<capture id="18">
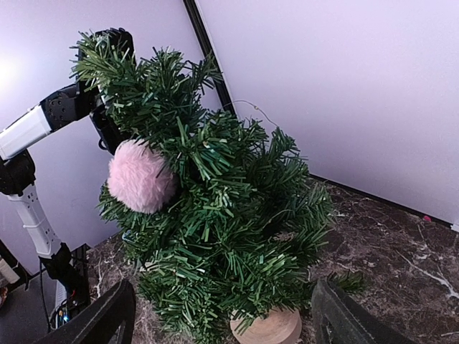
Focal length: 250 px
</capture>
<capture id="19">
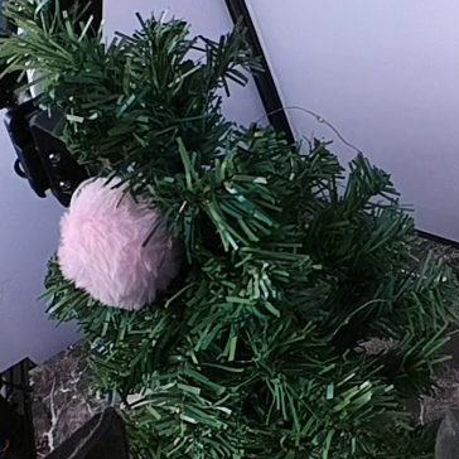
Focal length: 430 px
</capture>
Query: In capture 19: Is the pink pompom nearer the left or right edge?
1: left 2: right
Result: 1
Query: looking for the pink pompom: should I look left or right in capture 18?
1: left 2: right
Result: 1
